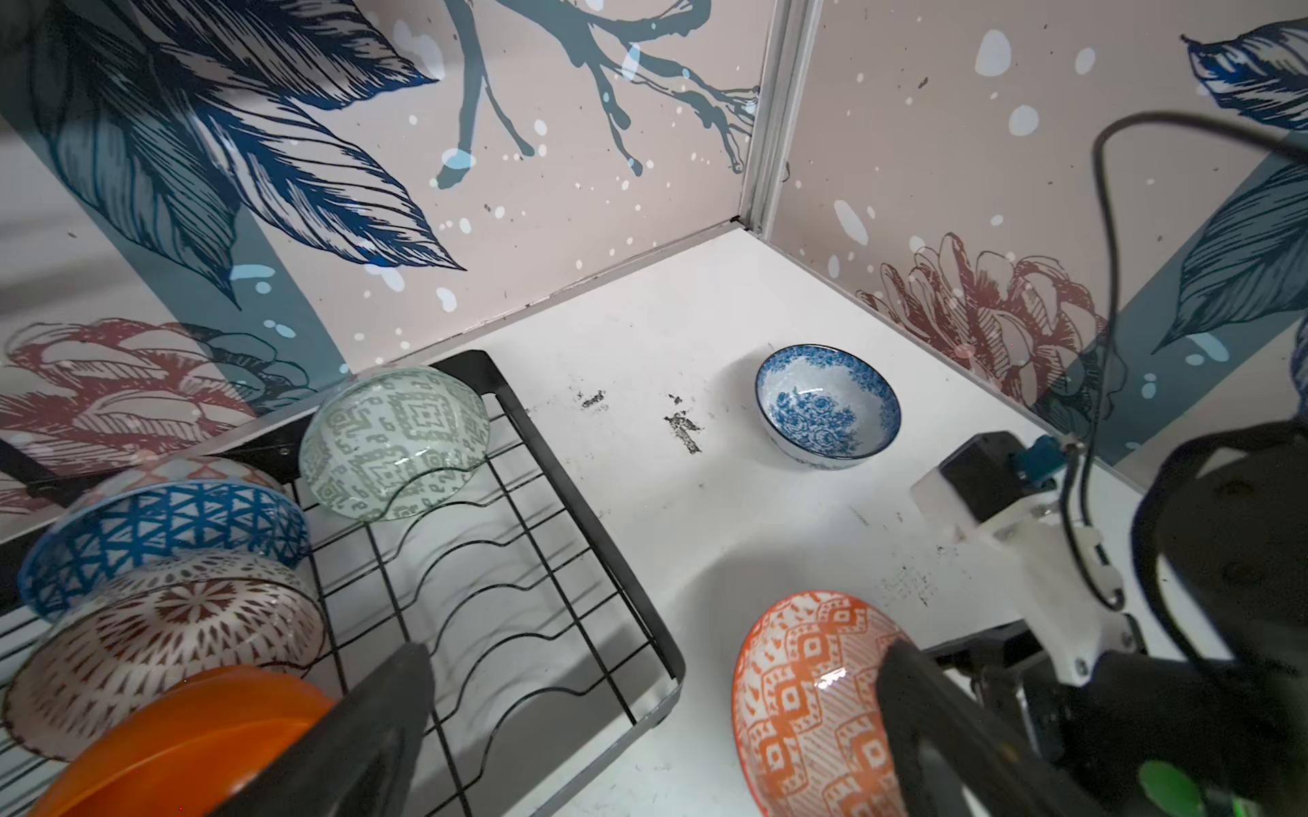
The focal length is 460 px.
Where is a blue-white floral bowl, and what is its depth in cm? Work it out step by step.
Position in the image: (828, 404)
Edge pixels: (767, 426), (885, 381)
Size in the image = √((885 − 767)² + (426 − 381)²) = 126 px
Physical size ≈ 10.6 cm
Depth = focal length × physical size / size in the image = 460 × 10.6 / 126 = 38.7 cm
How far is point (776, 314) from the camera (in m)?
0.537
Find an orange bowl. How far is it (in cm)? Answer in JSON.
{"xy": [193, 747], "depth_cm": 18.1}
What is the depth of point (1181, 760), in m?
0.147
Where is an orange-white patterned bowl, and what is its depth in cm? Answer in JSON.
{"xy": [806, 713], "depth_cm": 27.1}
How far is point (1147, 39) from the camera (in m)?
0.337
